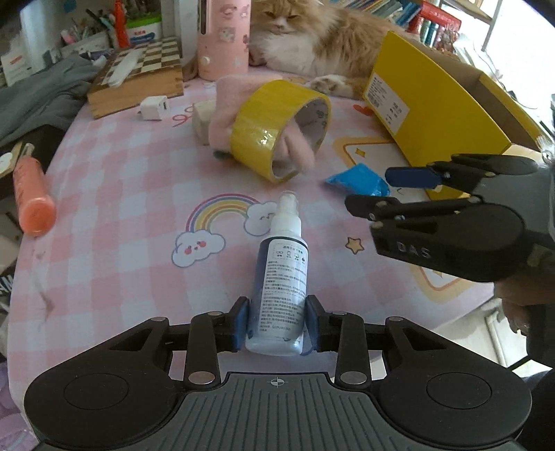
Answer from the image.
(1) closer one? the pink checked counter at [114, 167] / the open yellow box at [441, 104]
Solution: The open yellow box.
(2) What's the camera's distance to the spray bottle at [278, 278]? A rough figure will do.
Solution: About 0.14m.
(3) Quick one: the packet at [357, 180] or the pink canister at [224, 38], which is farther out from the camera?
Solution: The pink canister.
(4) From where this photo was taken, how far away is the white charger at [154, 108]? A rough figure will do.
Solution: About 0.26m.
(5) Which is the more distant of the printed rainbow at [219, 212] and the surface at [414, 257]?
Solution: The printed rainbow at [219, 212].
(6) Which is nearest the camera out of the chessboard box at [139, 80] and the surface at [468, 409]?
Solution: The surface at [468, 409].
